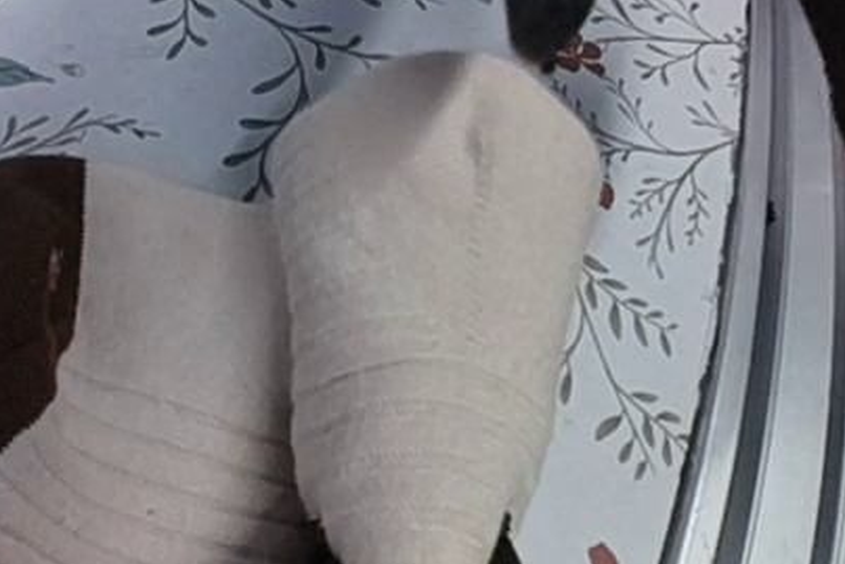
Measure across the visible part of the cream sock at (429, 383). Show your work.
Physical size ≈ 3.7 cm
Edge pixels: (294, 383), (554, 383)
Apparent size = 554 − 294 = 260 px
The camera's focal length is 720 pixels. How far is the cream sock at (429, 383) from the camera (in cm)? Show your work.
Distance from the camera = focal length × physical size ÷ apparent size = 720 × 3.7 ÷ 260 = 10.2 cm
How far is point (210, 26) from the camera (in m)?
0.16
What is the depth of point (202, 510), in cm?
9.6
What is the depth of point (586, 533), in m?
0.12
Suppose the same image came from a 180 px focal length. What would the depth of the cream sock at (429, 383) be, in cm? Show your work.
Distance from the camera = focal length × physical size ÷ apparent size = 180 × 3.7 ÷ 260 = 2.6 cm
